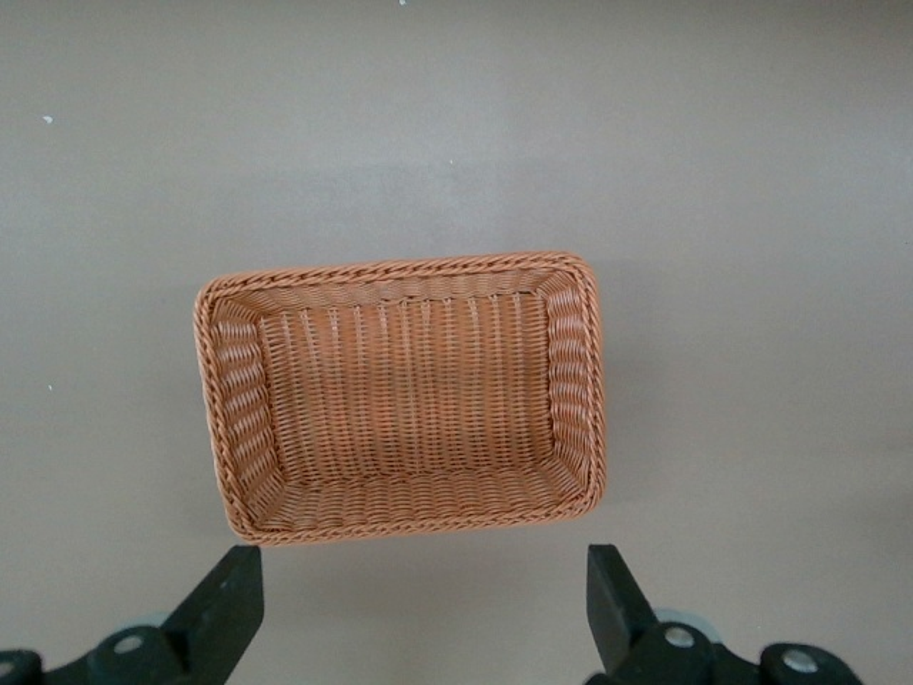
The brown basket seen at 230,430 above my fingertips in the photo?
yes
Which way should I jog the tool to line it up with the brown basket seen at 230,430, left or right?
left
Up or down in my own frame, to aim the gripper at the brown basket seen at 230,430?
down
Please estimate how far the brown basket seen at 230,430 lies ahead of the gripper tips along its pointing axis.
about 31 cm
